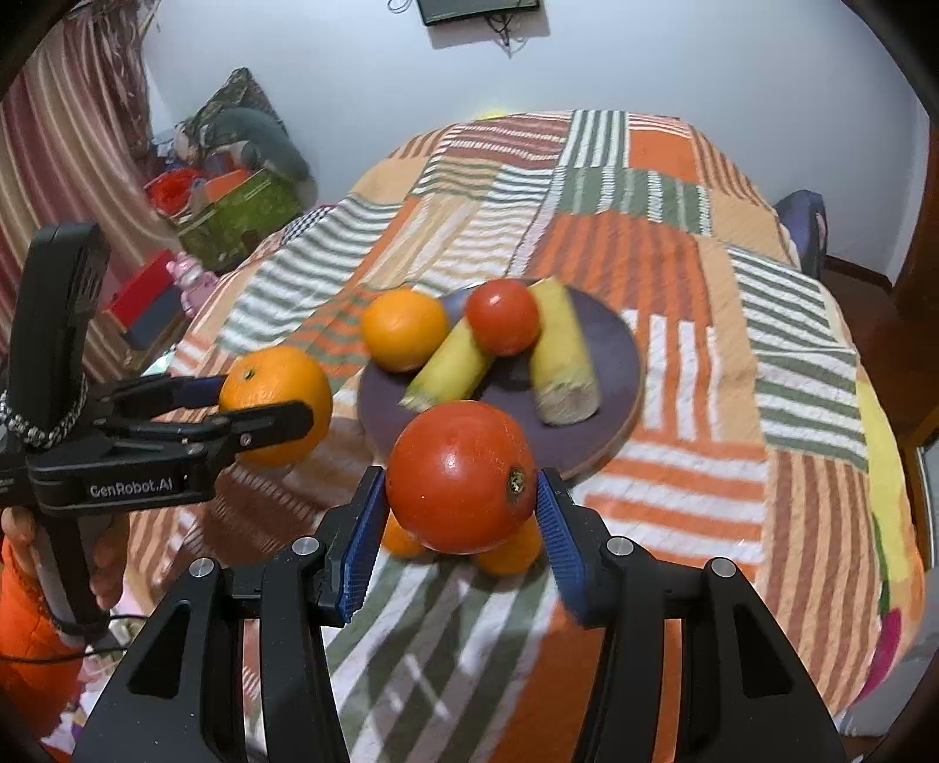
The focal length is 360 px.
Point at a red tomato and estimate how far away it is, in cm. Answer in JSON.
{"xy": [500, 311], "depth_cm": 20.2}
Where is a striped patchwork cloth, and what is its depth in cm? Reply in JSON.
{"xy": [757, 456], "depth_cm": 16.2}
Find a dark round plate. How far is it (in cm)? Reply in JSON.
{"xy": [568, 449], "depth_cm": 18.9}
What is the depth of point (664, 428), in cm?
19.6
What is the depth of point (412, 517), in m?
0.10
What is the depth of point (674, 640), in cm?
11.8
